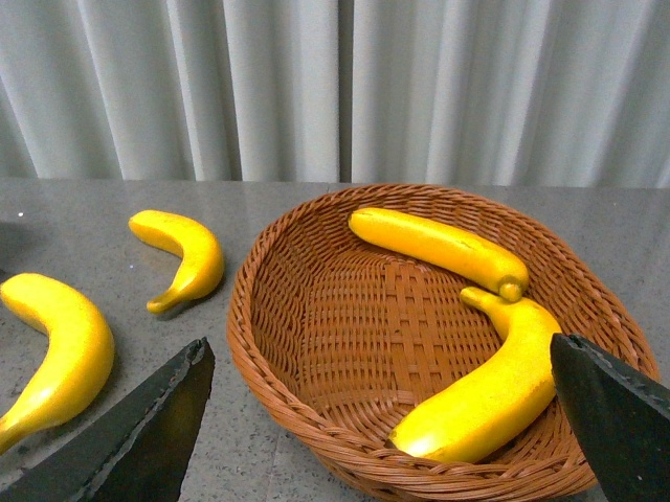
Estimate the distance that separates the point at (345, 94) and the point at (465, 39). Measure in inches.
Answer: Approximately 6.8 in.
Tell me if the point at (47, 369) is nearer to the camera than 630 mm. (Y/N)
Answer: Y.
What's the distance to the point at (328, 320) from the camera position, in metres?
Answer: Approximately 0.335 m.
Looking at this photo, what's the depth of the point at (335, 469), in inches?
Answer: Approximately 8.5 in.
